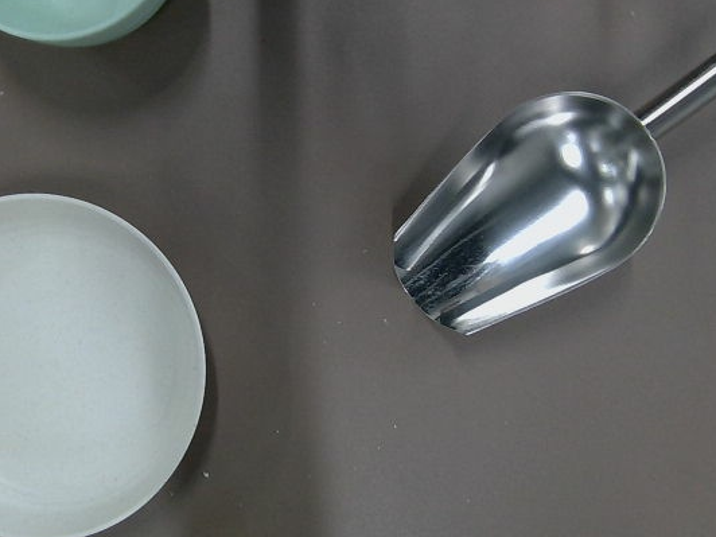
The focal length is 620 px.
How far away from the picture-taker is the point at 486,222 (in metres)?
0.346

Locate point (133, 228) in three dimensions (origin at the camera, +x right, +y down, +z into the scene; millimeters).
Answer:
(-129, -23, 356)

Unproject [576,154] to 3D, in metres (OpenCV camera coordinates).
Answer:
(0.116, -0.061, 0.334)

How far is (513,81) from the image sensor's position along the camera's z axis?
0.360m

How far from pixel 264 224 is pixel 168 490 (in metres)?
0.171

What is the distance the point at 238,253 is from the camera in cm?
36.6

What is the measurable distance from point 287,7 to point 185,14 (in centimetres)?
6.0

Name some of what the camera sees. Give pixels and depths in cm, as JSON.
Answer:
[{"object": "metal scoop", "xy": [530, 216], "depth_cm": 34.2}, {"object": "round cream plate", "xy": [49, 366], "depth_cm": 36.7}]

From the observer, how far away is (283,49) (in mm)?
362

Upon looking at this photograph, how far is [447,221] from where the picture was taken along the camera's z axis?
350 mm

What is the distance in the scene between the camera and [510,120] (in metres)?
0.336

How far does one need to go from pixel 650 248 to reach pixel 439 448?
169 mm

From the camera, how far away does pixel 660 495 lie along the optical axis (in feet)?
1.194

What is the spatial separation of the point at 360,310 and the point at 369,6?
0.575 feet

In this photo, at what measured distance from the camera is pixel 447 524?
0.366 m
